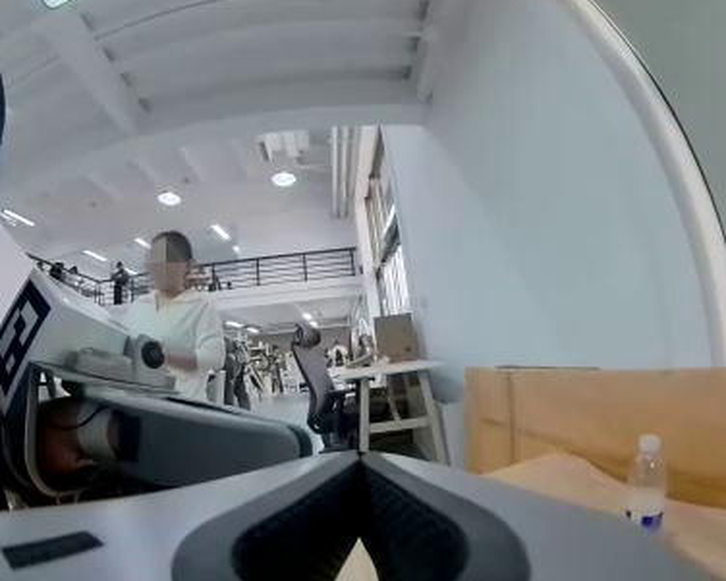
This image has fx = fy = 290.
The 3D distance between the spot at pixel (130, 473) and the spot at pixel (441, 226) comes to 2.1 meters.
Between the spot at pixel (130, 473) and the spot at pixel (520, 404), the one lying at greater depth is the spot at pixel (520, 404).
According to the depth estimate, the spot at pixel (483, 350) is 1.5 meters from the camera.
